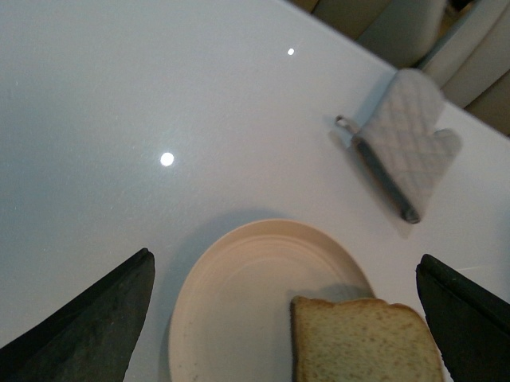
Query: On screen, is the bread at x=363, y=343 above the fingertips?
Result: no
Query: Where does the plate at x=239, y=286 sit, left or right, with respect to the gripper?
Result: left
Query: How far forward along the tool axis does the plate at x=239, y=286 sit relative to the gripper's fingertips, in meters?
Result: 0.141 meters
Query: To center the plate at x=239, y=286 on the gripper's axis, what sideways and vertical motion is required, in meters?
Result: left 0.023 meters and down 0.157 meters
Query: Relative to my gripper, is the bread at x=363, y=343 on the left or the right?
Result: right
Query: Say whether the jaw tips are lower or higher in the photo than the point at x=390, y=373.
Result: higher
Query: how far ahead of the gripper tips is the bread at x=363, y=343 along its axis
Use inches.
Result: 4.0 inches
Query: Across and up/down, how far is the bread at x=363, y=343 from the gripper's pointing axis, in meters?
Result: right 0.090 meters and down 0.188 meters
